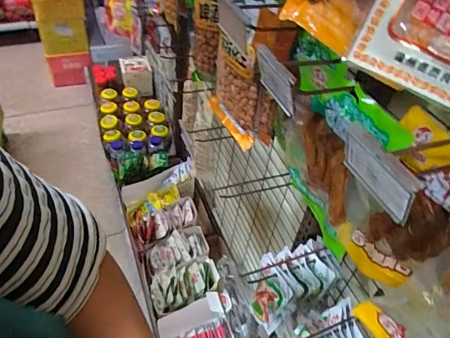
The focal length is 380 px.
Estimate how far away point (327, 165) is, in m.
0.454
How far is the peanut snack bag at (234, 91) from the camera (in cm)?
63.4
